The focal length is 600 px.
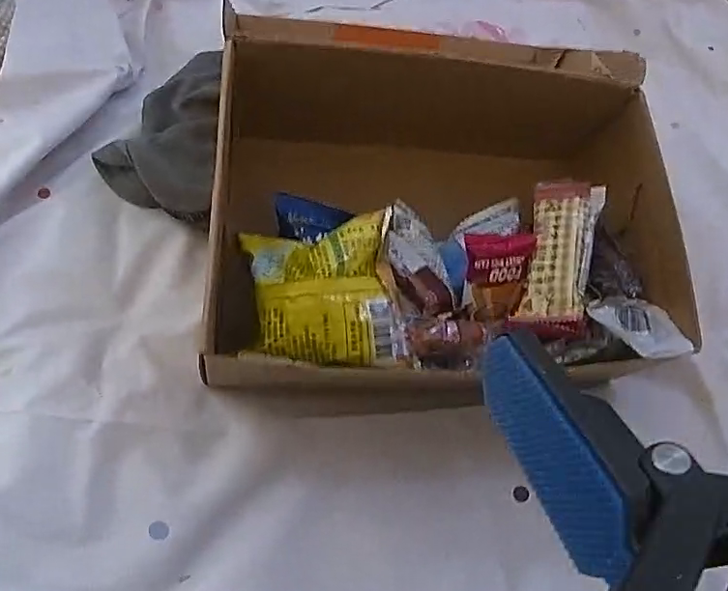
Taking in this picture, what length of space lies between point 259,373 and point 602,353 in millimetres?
202

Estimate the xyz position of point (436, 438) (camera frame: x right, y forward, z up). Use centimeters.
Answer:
(4.4, 34.2, -8.4)

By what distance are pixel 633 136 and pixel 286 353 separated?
10.84 inches

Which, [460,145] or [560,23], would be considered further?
[560,23]

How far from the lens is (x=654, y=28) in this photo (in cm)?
77.8

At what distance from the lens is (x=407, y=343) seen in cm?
29.9

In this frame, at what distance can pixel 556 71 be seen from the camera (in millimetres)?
350

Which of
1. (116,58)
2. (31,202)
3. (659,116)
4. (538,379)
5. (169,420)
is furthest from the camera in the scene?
(659,116)

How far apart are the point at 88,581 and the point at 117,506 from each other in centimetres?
4.4

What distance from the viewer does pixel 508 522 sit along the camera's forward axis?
314 mm

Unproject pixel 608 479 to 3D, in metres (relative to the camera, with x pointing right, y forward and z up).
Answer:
(0.036, 0.078, -0.028)

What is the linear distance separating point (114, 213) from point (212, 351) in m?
0.202

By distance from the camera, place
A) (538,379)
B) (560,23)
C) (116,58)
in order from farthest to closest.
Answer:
(560,23) > (116,58) > (538,379)

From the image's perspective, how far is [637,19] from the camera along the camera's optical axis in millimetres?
789

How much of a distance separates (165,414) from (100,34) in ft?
1.289

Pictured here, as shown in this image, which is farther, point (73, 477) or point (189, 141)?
point (189, 141)

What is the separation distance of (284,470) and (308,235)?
0.137 m

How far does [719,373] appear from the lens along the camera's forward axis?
397 millimetres

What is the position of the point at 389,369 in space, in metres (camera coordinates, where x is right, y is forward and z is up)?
(0.012, 0.274, -0.034)

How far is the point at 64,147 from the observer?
43.5cm

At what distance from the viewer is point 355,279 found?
300 mm

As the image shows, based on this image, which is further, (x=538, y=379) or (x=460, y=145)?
(x=460, y=145)

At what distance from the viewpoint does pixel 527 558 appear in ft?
0.986
